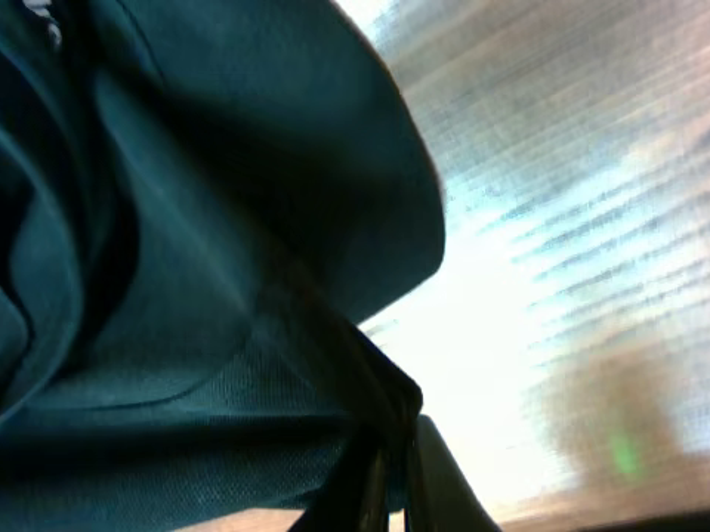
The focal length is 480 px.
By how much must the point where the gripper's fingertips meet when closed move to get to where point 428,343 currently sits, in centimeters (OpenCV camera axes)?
(2.2, -0.3, 9.7)

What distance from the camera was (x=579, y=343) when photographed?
0.18 metres

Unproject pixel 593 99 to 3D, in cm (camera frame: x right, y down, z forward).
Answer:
(6.7, -4.7, 12.9)

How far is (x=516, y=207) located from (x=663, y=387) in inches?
4.18

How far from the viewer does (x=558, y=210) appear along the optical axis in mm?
150

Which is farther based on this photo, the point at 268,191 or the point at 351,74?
the point at 268,191

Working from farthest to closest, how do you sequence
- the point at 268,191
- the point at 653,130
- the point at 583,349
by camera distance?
the point at 583,349, the point at 268,191, the point at 653,130

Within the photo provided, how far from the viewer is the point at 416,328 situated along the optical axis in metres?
0.19

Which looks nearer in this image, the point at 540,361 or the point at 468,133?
the point at 468,133

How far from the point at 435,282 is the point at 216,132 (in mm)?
89

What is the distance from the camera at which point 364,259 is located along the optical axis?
0.565 ft

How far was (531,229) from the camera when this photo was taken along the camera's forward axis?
0.15m

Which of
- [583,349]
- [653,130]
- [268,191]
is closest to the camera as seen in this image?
[653,130]

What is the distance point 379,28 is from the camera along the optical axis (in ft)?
0.42

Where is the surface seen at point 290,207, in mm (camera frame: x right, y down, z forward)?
(-21, -19, 162)

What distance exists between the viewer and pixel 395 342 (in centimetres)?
19.4

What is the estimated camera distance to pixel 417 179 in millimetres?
154

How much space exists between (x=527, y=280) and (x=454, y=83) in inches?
2.90

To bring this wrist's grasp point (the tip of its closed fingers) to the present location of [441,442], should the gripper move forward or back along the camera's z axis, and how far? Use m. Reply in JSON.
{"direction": "back", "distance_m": 0.019}

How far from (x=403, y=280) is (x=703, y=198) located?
0.10 m

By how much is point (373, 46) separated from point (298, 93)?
0.087 feet

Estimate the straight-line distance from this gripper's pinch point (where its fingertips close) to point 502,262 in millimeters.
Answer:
90

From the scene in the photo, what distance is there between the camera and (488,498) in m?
0.25

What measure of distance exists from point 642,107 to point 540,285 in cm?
6.7

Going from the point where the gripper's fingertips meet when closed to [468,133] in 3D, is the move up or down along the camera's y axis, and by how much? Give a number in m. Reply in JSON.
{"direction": "up", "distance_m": 0.074}

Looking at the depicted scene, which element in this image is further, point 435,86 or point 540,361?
point 540,361

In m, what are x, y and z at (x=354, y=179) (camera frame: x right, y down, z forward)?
(0.000, -0.028, 0.157)
